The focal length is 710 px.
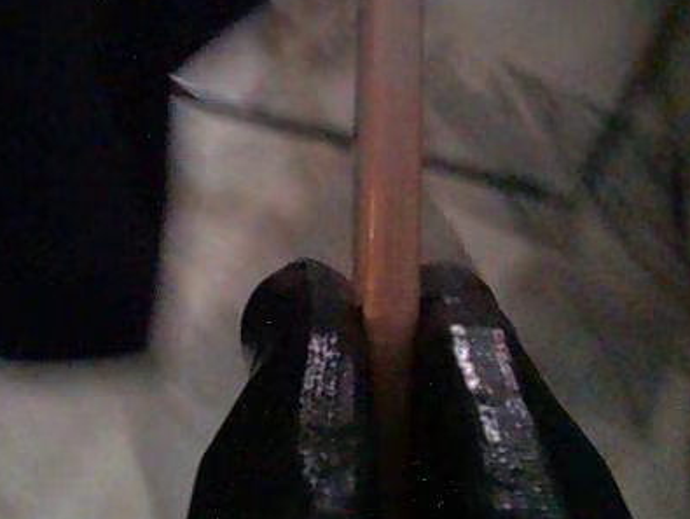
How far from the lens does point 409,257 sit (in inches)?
3.37

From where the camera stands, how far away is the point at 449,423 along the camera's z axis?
6.8cm

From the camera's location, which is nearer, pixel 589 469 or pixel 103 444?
pixel 589 469

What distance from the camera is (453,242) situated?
904mm

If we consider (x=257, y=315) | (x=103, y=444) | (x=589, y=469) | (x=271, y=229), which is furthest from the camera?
(x=271, y=229)

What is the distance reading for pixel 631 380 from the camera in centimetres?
86.3

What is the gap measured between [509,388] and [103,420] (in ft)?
2.357

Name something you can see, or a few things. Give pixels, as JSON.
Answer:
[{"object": "thin pinkish-orange hanger bar", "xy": [388, 46]}]

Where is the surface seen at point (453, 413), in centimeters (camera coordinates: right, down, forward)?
(1.0, 1.5, 6.8)

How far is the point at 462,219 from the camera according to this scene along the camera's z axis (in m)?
0.927

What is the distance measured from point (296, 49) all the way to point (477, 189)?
1.132 feet

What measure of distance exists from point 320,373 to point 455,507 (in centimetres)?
1.7

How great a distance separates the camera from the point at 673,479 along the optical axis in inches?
32.06

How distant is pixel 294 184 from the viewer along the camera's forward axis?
2.980 feet

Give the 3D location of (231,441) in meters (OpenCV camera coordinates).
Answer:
(-0.011, 0.017, 0.067)

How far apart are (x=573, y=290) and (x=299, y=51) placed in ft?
1.702

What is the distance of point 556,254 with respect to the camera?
932 millimetres

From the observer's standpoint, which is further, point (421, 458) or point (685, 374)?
point (685, 374)
